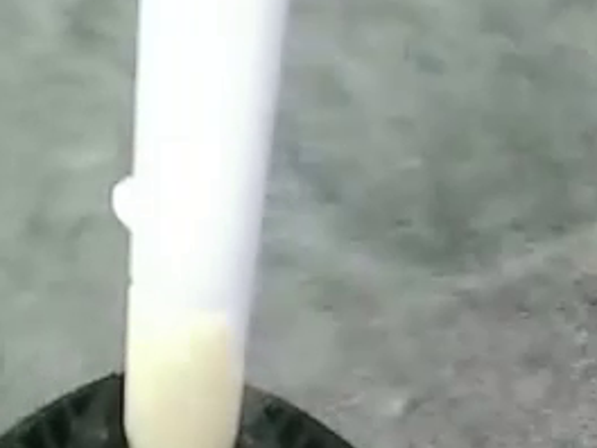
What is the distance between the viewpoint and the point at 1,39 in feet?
0.58

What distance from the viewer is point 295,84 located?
183 millimetres

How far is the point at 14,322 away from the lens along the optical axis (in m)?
0.20

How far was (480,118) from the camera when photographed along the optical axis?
189 millimetres

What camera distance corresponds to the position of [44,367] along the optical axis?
0.656 feet

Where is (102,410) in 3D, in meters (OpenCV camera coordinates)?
(-0.023, 0.022, 0.121)

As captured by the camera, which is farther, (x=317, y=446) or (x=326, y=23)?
(x=326, y=23)

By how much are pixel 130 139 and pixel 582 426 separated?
10.9 centimetres

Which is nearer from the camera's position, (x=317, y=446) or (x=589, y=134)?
(x=317, y=446)

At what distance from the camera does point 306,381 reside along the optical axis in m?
0.21

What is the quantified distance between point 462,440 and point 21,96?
0.11 meters

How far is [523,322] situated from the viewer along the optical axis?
0.20 meters

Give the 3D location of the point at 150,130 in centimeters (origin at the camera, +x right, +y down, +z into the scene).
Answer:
(-1.5, -0.9, 10.1)

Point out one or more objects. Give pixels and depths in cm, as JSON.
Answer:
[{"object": "white pen", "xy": [215, 50], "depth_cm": 9.5}]

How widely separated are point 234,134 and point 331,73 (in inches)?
3.36

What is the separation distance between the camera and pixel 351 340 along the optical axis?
0.20m
